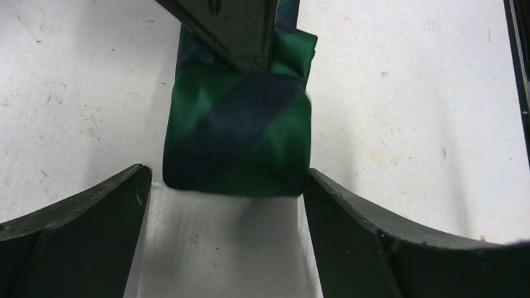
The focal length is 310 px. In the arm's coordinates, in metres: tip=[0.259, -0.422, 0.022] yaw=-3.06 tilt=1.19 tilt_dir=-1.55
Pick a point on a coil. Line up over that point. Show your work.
Coil: pixel (237, 135)
Where the gripper would land: (224, 173)
Offset right in the picture ~ 0.001 m
Offset up in the picture ~ 0.008 m
Picture right, in the arm's axes = (cos(yaw), sin(yaw)) = (cos(-3.06), sin(-3.06)) = (-0.997, -0.082)
Picture up, in the arm's axes = (-sin(yaw), cos(yaw)) = (0.082, -0.997)
Move = offset right * picture right + offset up * picture up = 0.001 * (-0.997, -0.082) + 0.008 * (0.082, -0.997) = (0.000, -0.008) m
Goal = tip + move = (0.259, -0.422) + (0.000, -0.008) = (0.259, -0.430) m
Distance to move = sqrt(0.000**2 + (-0.008)**2) = 0.008 m
Lined up before the move (within 0.02 m)? 0.008 < 0.02, so yes
